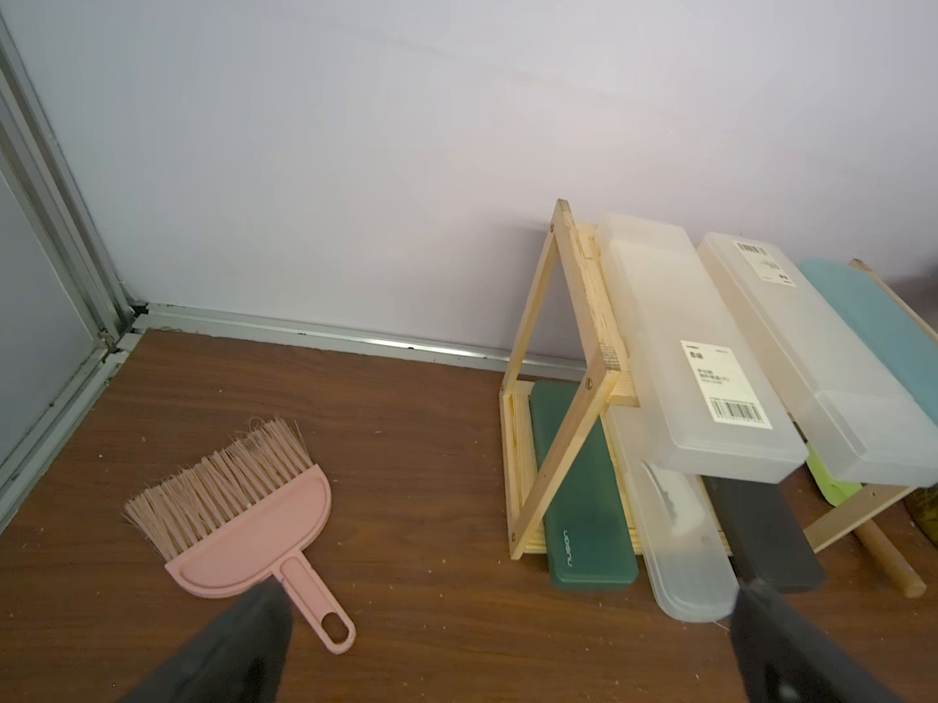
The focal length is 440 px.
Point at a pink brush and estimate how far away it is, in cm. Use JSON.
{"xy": [252, 531], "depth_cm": 35.1}
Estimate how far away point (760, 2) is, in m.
0.35
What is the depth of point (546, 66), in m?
0.37
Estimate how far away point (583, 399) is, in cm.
25.8
